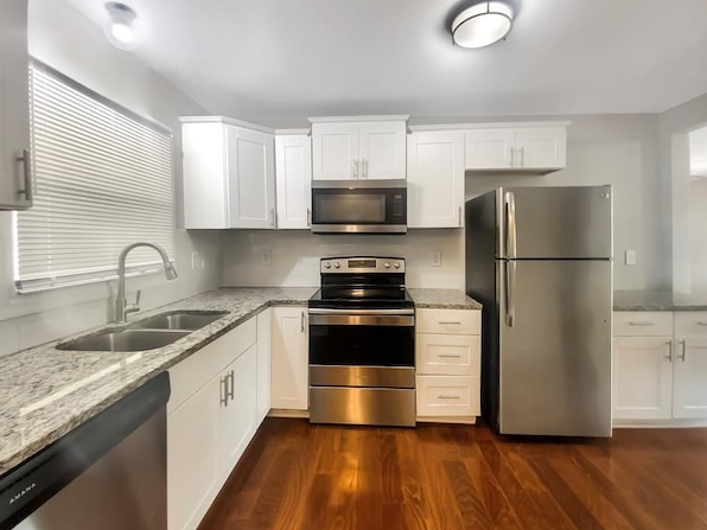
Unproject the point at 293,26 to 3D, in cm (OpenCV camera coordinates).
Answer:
(-30, -120, 165)

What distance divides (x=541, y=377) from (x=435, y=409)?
72 cm

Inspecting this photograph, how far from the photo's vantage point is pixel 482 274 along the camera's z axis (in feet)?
8.07

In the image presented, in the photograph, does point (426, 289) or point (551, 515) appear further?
point (426, 289)

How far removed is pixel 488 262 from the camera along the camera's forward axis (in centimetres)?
234

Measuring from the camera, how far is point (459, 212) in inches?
102

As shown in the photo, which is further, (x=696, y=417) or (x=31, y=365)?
(x=696, y=417)

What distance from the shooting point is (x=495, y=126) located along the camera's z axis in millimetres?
2528

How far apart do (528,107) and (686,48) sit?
0.91 m

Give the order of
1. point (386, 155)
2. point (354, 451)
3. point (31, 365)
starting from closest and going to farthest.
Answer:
point (31, 365)
point (354, 451)
point (386, 155)

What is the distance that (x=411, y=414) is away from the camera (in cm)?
229

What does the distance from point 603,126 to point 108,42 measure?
355cm

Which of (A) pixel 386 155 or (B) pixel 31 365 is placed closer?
(B) pixel 31 365

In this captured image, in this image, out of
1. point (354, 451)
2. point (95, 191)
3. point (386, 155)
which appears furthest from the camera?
point (386, 155)

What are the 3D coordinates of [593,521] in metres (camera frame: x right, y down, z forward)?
(1.12, 1.20, 1.55)

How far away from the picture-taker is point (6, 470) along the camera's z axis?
1.95 ft

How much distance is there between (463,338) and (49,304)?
2.28m

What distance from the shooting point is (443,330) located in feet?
7.59

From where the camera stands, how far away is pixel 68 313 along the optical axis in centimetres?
140

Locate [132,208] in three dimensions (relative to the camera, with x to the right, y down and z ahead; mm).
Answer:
(-1256, -322, 1828)

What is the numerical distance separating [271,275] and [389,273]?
1089 millimetres

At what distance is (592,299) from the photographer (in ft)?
6.92

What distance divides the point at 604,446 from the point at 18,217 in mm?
3333
